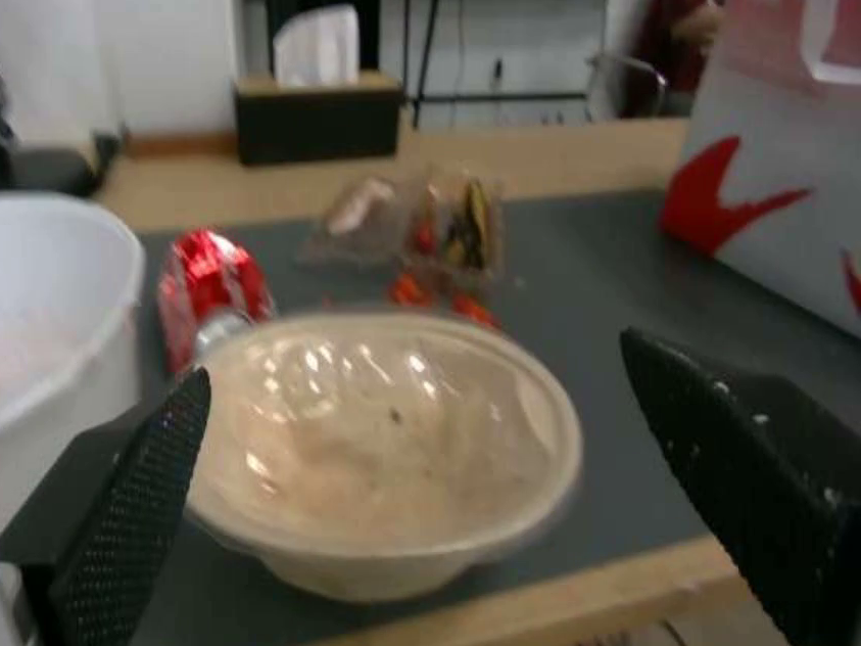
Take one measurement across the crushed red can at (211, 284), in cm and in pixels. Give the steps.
True span ≈ 8.7 cm
Endpoints: (159, 317), (255, 258)
Span in the image = √((255 - 159)² + (317 - 258)²) = 113 px
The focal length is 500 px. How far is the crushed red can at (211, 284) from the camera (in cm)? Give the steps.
Distance from the camera = focal length · true span / span in the image = 500 · 8.7 / 113 = 38.5 cm
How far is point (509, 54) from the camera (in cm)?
280.2
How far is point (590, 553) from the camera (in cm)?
28.0
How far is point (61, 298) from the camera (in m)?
0.36
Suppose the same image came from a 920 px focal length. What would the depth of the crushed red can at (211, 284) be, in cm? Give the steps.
Distance from the camera = focal length · true span / span in the image = 920 · 8.7 / 113 = 70.8 cm
